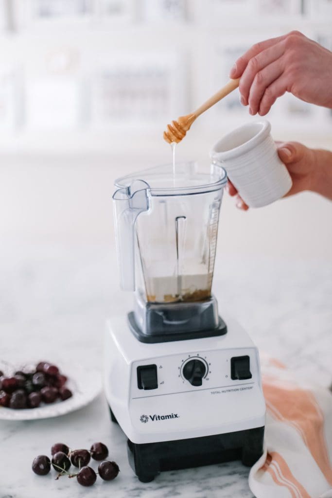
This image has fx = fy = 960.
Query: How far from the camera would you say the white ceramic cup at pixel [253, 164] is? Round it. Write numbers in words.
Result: Five feet
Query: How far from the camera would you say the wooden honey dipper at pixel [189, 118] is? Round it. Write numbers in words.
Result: Five feet
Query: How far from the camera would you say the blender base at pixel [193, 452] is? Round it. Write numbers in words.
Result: Four feet
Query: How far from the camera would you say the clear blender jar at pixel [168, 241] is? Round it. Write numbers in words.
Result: Five feet
